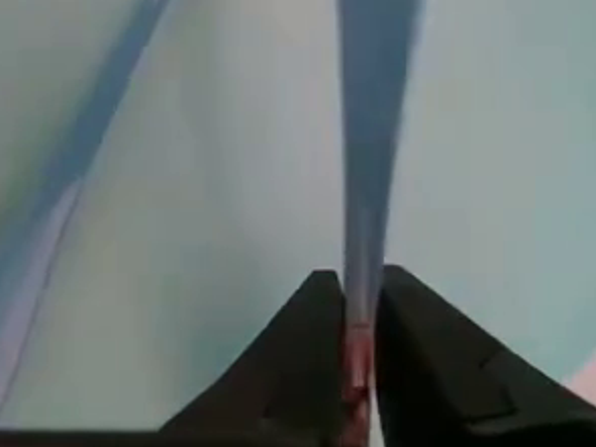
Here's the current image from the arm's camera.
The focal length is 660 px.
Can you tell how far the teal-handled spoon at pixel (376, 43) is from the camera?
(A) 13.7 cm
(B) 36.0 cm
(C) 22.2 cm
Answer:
(A) 13.7 cm
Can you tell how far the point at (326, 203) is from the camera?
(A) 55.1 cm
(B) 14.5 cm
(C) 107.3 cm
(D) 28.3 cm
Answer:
(B) 14.5 cm
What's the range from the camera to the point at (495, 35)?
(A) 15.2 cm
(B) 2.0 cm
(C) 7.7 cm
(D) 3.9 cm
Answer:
(A) 15.2 cm
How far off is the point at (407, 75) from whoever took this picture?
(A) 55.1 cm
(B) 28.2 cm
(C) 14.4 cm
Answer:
(C) 14.4 cm
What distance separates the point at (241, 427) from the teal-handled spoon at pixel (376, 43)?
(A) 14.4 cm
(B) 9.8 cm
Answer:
(B) 9.8 cm
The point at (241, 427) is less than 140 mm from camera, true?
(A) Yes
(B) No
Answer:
(A) Yes
